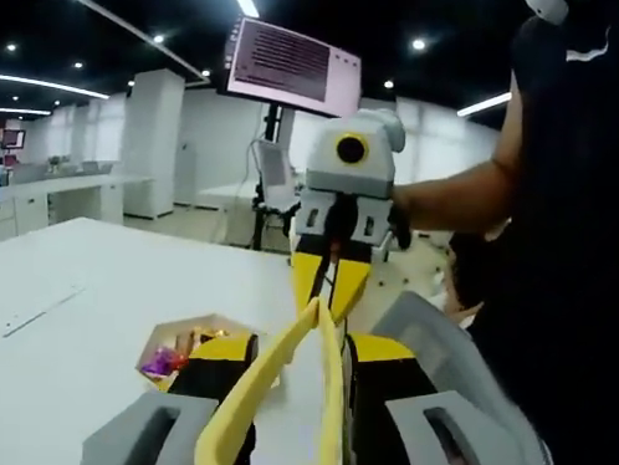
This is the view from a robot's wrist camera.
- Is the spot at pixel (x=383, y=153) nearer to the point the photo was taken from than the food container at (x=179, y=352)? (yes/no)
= Yes
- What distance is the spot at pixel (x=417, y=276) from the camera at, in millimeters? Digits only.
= 2791
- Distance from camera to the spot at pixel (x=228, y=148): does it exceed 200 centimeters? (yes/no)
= Yes
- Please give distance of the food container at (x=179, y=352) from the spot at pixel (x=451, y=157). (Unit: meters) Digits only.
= 5.287
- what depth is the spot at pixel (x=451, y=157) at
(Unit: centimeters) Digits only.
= 440.6
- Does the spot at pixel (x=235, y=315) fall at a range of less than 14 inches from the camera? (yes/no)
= No
